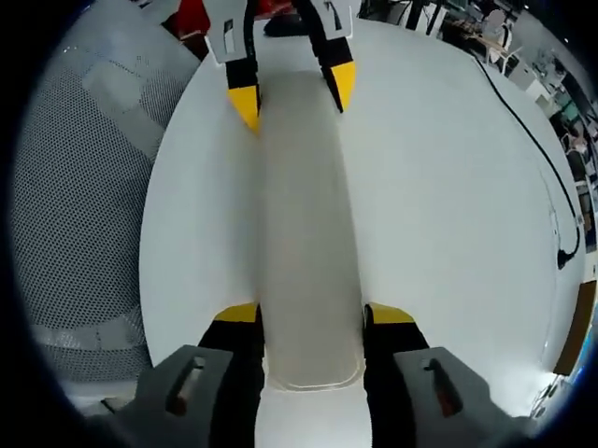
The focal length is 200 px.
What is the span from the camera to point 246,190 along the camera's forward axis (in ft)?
0.470

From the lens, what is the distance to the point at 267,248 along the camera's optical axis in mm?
101

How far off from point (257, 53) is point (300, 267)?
285 mm

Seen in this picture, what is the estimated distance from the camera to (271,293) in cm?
9.3

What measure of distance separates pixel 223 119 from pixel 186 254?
0.429 feet

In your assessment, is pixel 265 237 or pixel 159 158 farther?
pixel 159 158

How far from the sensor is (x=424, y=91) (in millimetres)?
177

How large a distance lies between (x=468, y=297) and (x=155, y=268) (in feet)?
0.884

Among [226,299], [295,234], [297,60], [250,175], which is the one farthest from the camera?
[297,60]

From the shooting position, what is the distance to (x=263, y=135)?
0.123m

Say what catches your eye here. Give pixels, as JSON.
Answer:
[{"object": "grey mesh chair", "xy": [84, 187]}]

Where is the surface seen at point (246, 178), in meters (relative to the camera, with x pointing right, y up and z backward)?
(-0.049, 0.031, -0.146)

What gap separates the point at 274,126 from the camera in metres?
0.121

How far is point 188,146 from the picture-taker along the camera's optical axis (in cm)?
15.7

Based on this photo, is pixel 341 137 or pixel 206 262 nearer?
pixel 206 262

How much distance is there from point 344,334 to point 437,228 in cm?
11.0

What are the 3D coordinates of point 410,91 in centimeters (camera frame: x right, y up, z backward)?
(12.0, 15.2, -17.5)

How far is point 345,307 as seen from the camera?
3.52 inches
